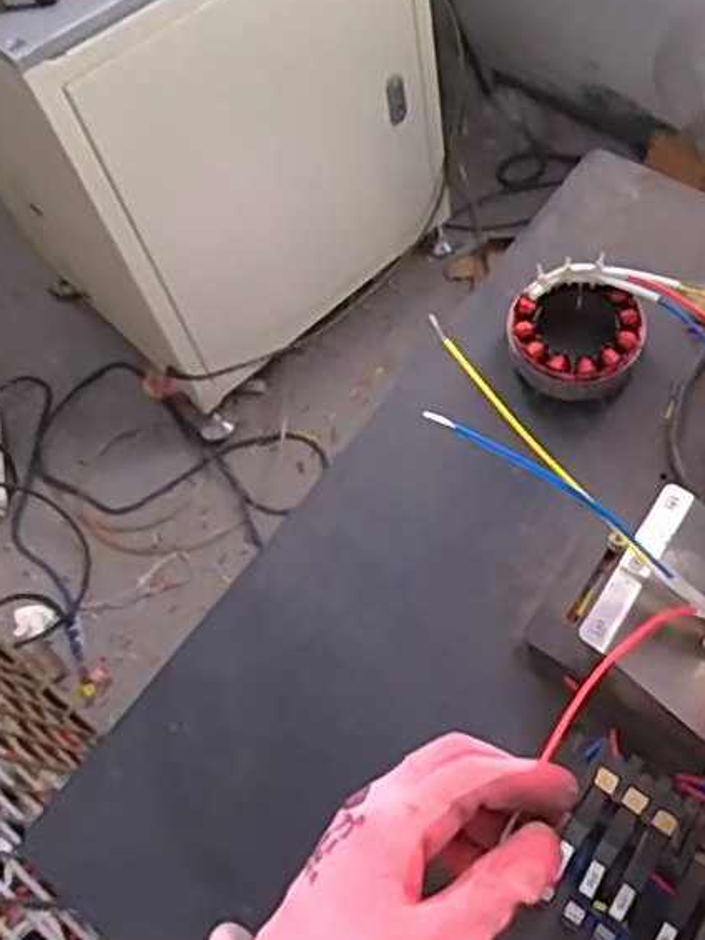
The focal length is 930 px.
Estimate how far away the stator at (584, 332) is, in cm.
61.6
